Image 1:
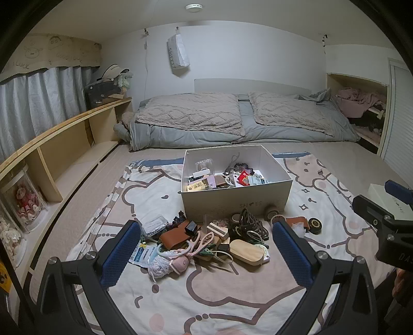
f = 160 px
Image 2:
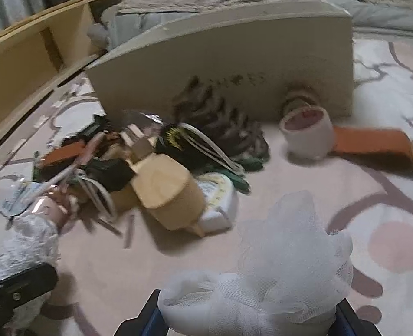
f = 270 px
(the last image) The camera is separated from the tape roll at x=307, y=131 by 20.2 centimetres.
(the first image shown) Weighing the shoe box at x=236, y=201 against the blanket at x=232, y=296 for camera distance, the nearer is the blanket.
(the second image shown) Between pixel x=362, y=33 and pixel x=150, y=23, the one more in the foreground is pixel x=362, y=33.
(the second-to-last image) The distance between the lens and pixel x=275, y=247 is 33.7 centimetres.
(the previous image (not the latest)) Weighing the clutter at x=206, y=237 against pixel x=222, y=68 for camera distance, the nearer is the clutter at x=206, y=237.
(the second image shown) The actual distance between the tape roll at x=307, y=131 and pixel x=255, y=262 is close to 14.7 centimetres.
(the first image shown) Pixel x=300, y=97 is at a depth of 113.0 centimetres.
